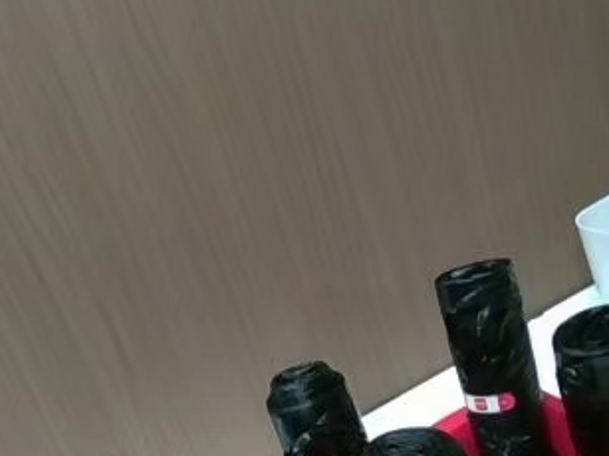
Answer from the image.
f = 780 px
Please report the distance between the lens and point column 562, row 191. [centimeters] 70.4 cm
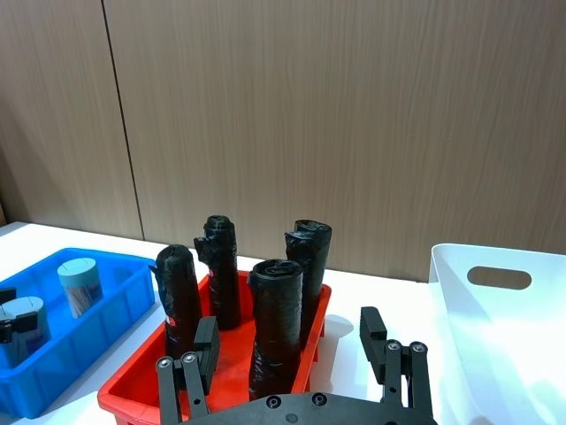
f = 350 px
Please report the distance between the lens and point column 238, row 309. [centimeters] 49.2 cm
